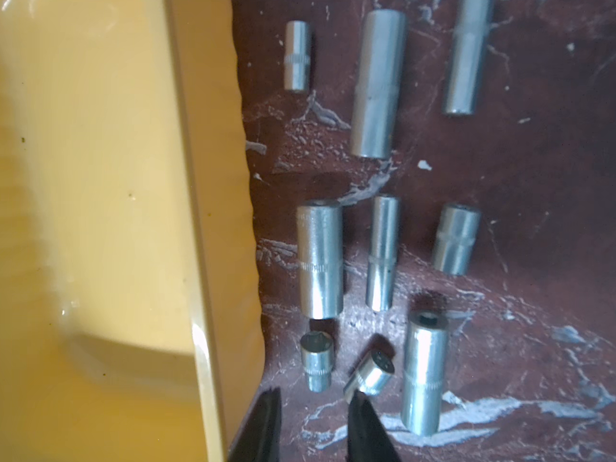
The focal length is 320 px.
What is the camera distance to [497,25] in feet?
0.38

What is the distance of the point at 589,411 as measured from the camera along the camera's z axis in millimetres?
136

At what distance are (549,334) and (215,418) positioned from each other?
13.5 centimetres

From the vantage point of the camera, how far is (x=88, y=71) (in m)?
0.17

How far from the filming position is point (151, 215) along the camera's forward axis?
17.3 cm

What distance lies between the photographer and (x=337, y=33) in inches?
5.19

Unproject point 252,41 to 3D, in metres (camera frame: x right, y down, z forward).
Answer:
(-0.025, -0.079, 0.142)

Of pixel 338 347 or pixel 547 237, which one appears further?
pixel 338 347

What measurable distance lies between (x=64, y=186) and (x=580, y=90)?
0.819 feet

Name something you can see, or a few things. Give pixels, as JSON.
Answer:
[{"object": "box wall among loose sockets", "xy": [189, 209]}]

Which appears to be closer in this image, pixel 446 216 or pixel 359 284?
pixel 446 216

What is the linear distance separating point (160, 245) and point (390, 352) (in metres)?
0.13

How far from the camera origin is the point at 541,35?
113mm

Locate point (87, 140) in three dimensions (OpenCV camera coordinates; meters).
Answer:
(-0.119, -0.046, 0.175)

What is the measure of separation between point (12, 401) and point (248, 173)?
0.583 ft

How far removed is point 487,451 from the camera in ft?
0.50

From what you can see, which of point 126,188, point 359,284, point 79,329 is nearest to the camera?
point 359,284

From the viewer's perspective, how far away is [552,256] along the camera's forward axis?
0.418 ft
